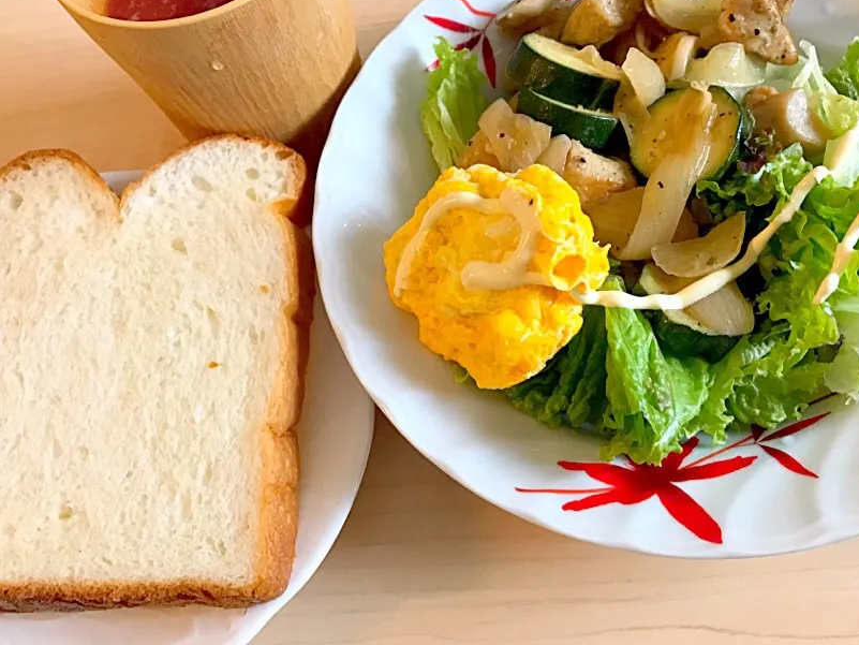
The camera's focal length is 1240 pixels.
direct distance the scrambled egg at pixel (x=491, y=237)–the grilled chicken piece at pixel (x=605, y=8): 11.7 centimetres
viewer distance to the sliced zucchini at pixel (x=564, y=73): 45.6 centimetres
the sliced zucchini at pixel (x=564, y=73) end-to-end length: 4.0 centimetres
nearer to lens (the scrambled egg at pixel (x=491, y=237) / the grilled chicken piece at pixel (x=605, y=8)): the scrambled egg
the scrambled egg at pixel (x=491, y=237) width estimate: 7.0 centimetres
